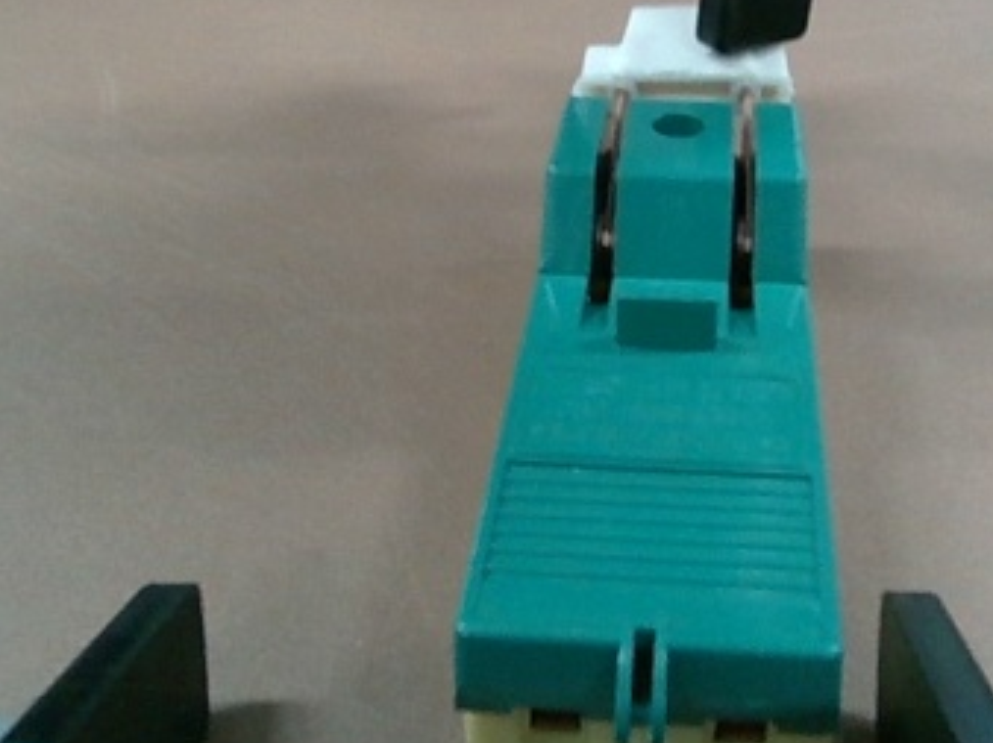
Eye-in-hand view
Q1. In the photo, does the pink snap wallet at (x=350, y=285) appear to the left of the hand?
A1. This photo doesn't show any pink snap wallet.

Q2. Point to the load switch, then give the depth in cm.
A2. (x=653, y=450), 14.4 cm

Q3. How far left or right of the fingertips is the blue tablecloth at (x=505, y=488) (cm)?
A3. I can't tell, because I don't see any blue tablecloth.

